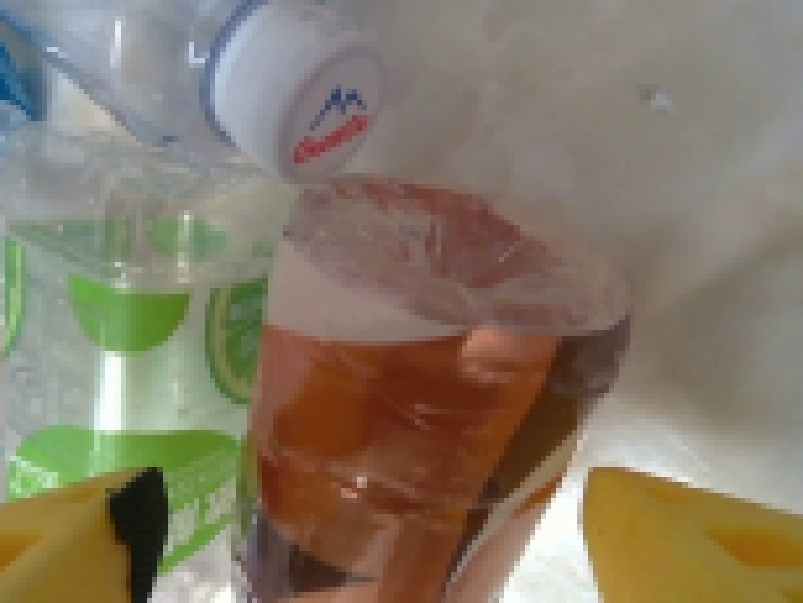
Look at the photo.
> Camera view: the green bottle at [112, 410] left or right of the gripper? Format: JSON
{"result": "left"}
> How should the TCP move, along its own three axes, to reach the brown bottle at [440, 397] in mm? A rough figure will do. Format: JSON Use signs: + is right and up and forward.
{"right_mm": 7, "up_mm": 34, "forward_mm": -18}
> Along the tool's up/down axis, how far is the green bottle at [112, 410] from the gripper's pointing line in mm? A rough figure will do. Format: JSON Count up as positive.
{"up_mm": 5}
